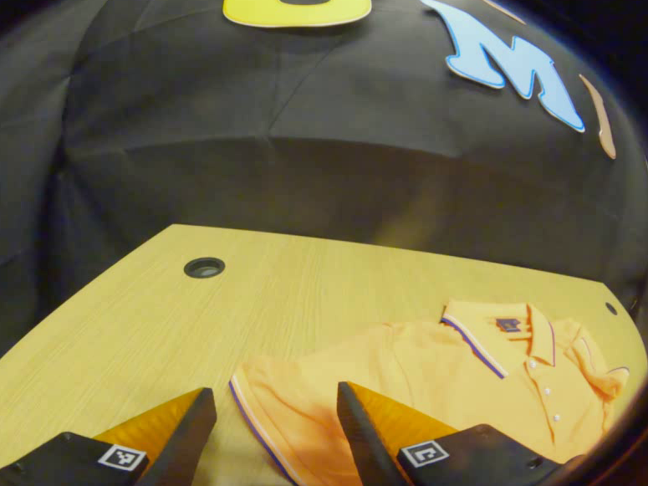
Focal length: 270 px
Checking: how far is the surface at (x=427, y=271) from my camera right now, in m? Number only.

0.391

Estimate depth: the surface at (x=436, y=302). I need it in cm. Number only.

31.4

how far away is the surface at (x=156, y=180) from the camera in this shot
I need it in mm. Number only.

457

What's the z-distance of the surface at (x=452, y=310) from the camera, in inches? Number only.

11.2

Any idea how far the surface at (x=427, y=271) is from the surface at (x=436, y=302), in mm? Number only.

86

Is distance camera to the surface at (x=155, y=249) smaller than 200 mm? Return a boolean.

False

